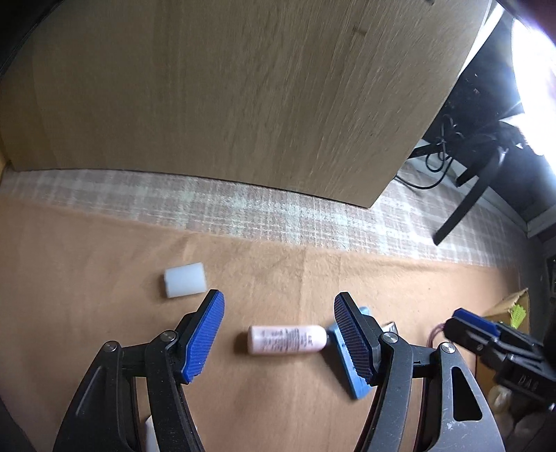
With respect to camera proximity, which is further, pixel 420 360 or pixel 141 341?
pixel 141 341

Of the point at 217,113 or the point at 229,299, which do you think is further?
the point at 229,299

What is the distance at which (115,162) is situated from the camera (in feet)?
0.470

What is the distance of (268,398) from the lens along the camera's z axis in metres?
0.122

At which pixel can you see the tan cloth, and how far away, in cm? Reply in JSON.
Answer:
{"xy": [104, 250], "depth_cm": 13.3}

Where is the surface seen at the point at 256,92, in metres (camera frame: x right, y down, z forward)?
(-0.014, -0.089, 0.109)

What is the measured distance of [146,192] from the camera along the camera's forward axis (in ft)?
0.528

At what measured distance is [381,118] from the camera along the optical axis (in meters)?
0.118

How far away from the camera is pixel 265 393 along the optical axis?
0.123 m

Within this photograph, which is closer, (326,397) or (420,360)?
(420,360)

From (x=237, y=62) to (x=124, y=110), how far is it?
9.0 centimetres

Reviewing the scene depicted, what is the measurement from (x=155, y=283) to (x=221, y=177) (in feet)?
0.330

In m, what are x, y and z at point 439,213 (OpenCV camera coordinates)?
(0.228, -0.035, 0.242)

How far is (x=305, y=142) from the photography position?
0.140 meters

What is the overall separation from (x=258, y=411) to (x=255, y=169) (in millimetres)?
185

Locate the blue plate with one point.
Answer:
[342,351]

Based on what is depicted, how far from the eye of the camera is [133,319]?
121 millimetres

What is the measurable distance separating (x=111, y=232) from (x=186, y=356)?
0.458ft

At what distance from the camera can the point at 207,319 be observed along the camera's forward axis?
9.3 centimetres

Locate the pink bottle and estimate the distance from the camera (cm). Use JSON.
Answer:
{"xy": [287, 340], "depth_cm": 13.0}
